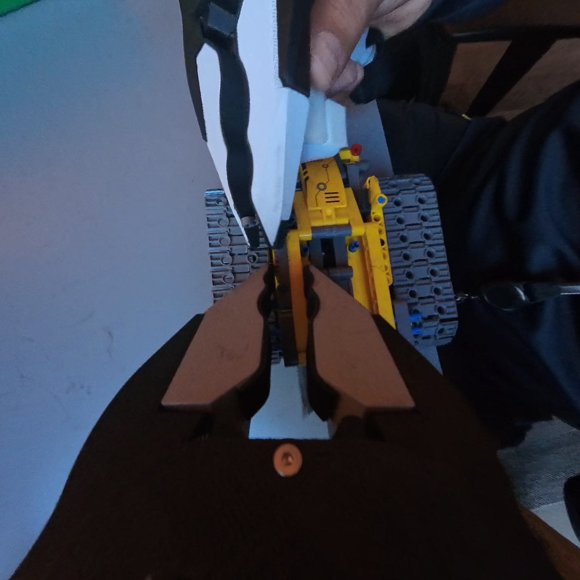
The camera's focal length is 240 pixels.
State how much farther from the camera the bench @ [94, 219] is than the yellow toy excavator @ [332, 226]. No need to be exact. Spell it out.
Five centimetres.
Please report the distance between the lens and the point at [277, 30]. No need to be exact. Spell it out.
Nine centimetres.
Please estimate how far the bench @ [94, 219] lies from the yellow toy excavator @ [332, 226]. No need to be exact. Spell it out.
Nineteen centimetres.
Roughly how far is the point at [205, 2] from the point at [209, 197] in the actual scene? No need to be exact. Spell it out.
Nine centimetres.
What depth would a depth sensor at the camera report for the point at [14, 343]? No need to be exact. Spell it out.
Eighteen centimetres.
